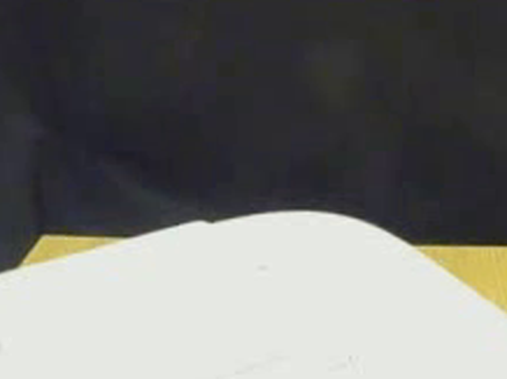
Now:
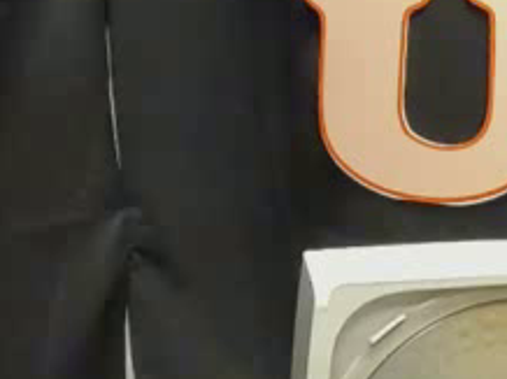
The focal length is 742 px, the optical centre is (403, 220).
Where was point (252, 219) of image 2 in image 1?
out of view
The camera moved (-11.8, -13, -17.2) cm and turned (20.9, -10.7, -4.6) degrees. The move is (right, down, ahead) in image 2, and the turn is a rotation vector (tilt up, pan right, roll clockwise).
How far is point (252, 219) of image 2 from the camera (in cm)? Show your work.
Same point in image 1: out of view, so can't triangulate
Depth by eye ≈ 93.2 cm
